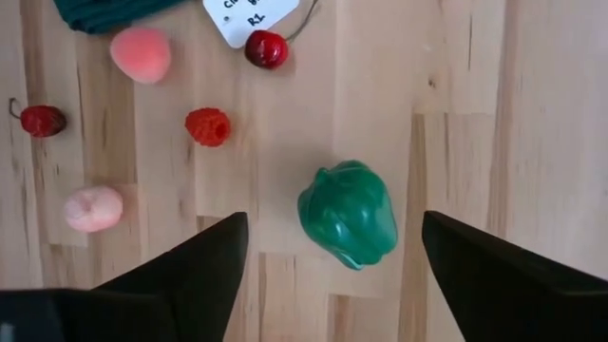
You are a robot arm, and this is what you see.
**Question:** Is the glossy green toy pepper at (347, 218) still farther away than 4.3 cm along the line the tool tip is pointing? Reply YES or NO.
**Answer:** NO.

